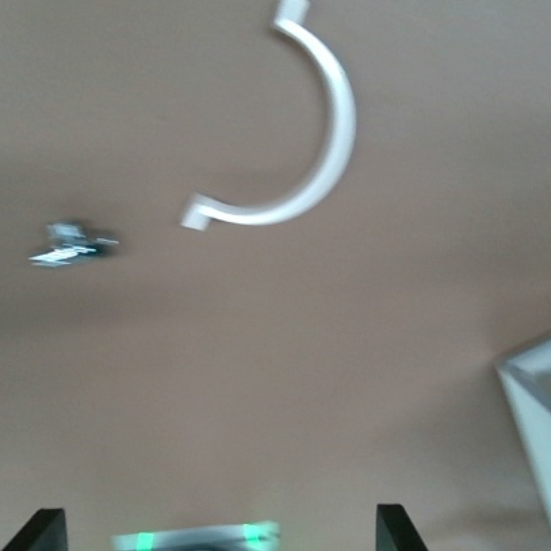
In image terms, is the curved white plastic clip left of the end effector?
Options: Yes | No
Yes

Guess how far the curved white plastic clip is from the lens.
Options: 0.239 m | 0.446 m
0.446 m

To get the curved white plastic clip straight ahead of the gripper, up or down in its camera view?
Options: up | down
up

